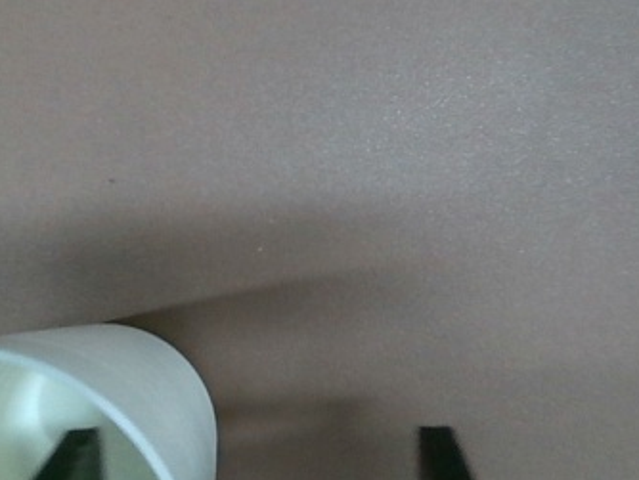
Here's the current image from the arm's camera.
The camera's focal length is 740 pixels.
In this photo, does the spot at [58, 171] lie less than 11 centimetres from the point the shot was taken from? no
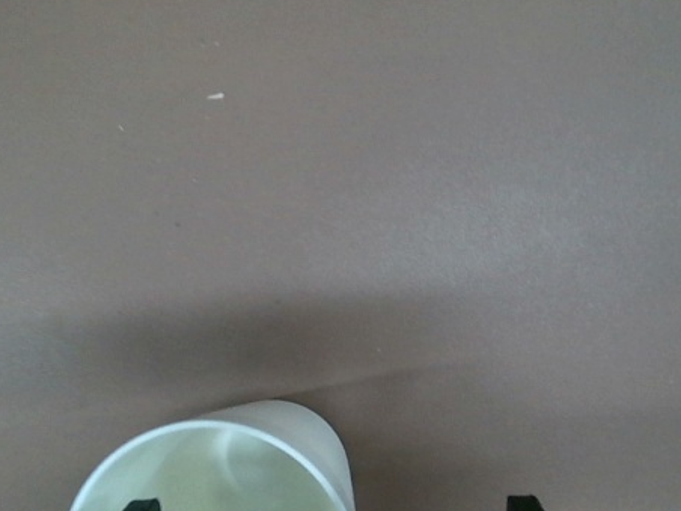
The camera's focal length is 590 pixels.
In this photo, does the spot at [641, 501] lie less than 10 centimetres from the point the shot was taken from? no
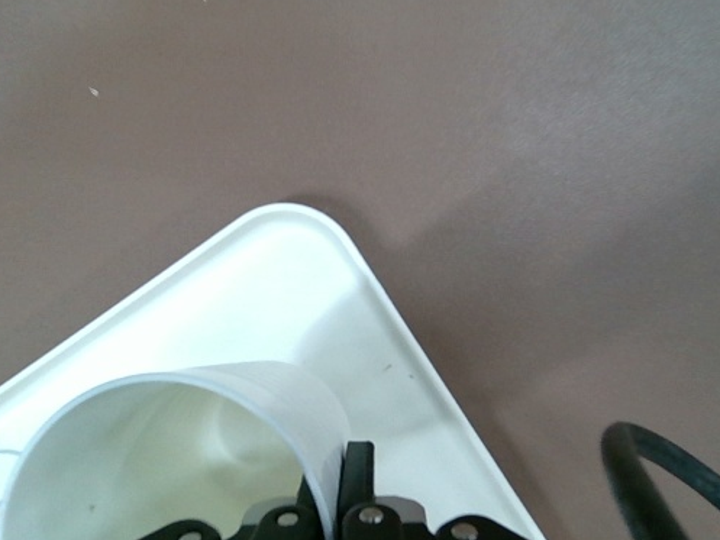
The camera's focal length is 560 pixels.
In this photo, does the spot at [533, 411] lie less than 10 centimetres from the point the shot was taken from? no
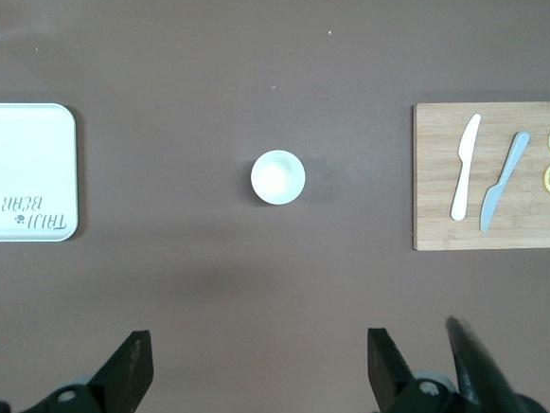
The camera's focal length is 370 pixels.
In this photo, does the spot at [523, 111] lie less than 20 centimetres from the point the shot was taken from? no
